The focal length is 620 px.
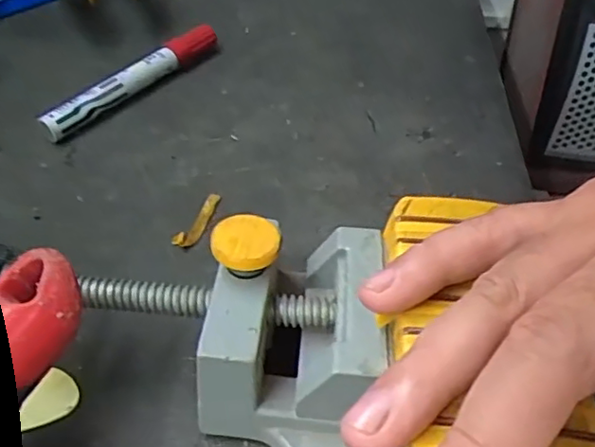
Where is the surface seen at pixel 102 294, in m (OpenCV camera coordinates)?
(-0.071, 0.026, 0.224)

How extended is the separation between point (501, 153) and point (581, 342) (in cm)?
22.3

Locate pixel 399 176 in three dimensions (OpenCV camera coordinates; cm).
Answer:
(5.5, -2.5, 33.3)

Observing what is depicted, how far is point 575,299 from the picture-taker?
0.15 m

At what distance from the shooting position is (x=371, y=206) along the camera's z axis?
12.35 inches

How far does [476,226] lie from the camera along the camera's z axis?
7.76 inches

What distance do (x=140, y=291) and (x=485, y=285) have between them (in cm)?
12.2

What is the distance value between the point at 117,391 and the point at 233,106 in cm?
19.4

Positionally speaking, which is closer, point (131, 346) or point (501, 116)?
point (131, 346)

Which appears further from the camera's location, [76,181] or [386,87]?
[386,87]

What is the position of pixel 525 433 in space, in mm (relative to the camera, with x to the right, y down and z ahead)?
(52, 48, 141)

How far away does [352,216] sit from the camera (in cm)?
31.0

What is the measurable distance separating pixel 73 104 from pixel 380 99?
181mm

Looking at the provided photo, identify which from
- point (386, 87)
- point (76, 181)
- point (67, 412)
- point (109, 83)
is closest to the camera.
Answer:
point (67, 412)

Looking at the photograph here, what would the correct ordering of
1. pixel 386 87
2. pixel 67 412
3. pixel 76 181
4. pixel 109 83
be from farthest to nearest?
pixel 386 87, pixel 109 83, pixel 76 181, pixel 67 412

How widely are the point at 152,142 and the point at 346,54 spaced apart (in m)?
0.15

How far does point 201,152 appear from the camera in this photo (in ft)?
1.11

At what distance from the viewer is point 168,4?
0.46 meters

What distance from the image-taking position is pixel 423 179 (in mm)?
333

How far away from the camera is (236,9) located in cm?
45.4

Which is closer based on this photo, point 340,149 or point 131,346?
point 131,346

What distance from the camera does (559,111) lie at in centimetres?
85.1

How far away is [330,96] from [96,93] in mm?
139
